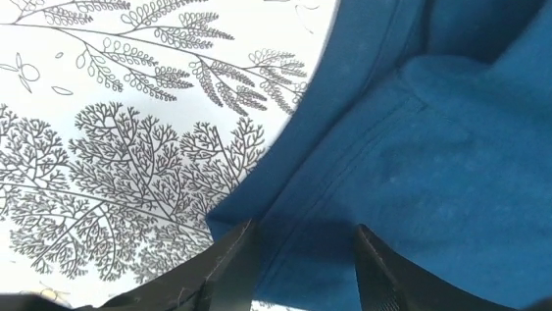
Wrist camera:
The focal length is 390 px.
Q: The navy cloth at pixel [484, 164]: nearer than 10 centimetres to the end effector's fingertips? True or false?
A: True
